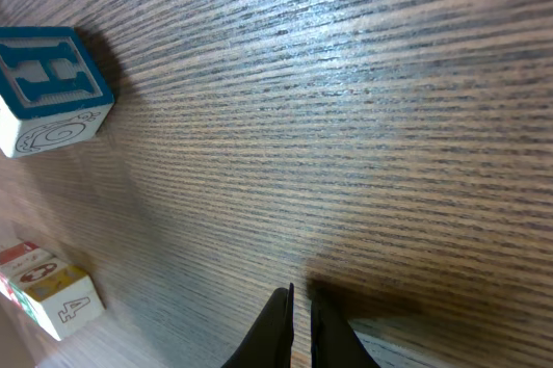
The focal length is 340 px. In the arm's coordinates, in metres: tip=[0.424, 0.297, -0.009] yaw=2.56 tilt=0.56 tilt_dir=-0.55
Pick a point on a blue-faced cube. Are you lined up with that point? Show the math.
Blue-faced cube: at (44, 99)
Where the gripper would land: (310, 294)
Error right in the picture ~ -0.083 m
Error up in the picture ~ 0.050 m
Picture right, in the arm's axes = (cos(yaw), sin(yaw)) = (cos(2.56), sin(2.56)) = (-0.836, 0.549)
Picture up, in the arm's axes = (-sin(yaw), cos(yaw)) = (-0.549, -0.836)
Move = error right * picture right + error up * picture up = -0.083 * (-0.836, 0.549) + 0.050 * (-0.549, -0.836) = (0.042, -0.087) m
Goal = tip + move = (0.424, 0.297) + (0.042, -0.087) = (0.466, 0.210) m
Distance to move = sqrt(0.042**2 + (-0.087)**2) = 0.097 m
Lined up (within 0.02 m)? 0.097 >= 0.02, so no
